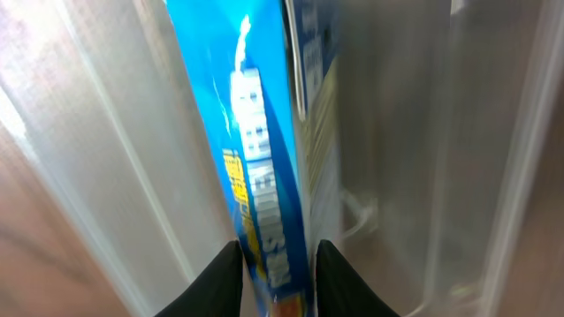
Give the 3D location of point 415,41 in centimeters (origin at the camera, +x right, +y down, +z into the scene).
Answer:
(7.6, -6.7, 16.4)

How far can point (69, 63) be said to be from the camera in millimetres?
147

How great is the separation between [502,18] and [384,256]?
0.610 ft

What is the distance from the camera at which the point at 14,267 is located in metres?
0.203

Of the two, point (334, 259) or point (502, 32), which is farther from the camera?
point (502, 32)

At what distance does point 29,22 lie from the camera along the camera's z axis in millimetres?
137

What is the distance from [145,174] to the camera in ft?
0.596

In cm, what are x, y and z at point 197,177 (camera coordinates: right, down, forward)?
(-5.5, 1.3, 18.7)

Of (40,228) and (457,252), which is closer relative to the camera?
(40,228)

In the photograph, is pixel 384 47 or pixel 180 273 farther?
pixel 180 273

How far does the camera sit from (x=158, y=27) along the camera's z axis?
0.473 ft

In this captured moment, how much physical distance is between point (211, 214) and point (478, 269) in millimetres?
250

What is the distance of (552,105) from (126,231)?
0.998 feet

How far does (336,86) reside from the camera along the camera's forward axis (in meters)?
0.170

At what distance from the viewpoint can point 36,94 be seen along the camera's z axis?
0.152 m

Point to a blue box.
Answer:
[256,177]

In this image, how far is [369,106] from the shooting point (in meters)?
0.179

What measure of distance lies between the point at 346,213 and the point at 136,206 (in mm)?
149
